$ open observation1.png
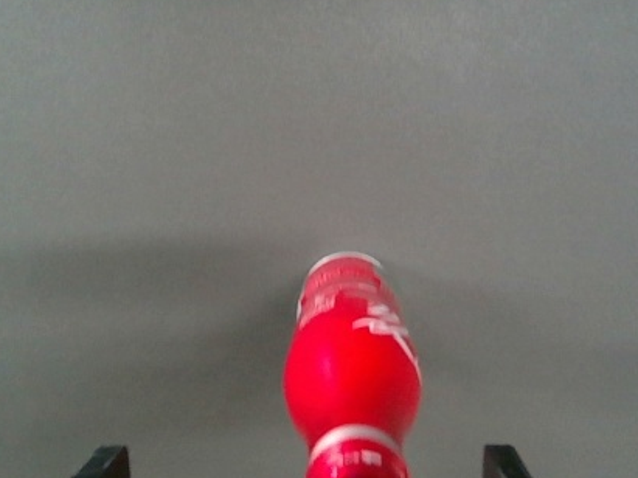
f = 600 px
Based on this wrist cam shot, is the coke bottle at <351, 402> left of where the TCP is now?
No.
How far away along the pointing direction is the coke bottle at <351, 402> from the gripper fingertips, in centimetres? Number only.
1.7
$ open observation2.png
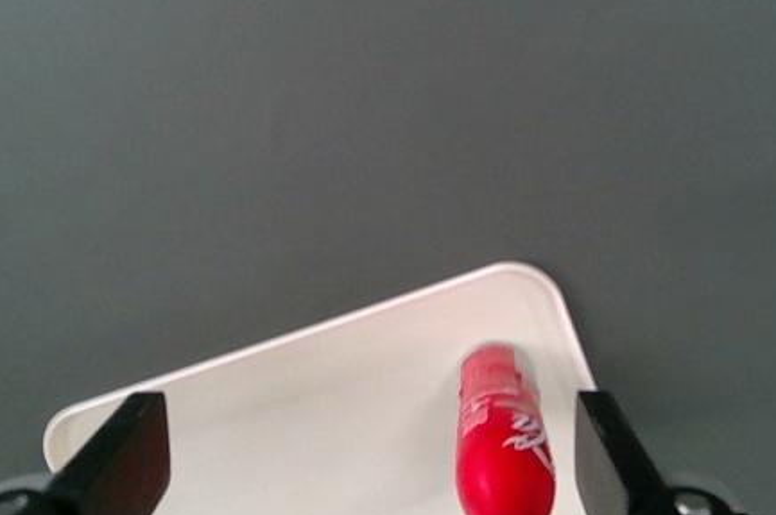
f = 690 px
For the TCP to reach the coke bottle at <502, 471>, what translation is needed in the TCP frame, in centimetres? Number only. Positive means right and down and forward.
4.8, 8.5, 11.4
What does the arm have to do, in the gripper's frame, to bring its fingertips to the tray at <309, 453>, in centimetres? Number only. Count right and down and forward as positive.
-5.7, 17.2, 27.8
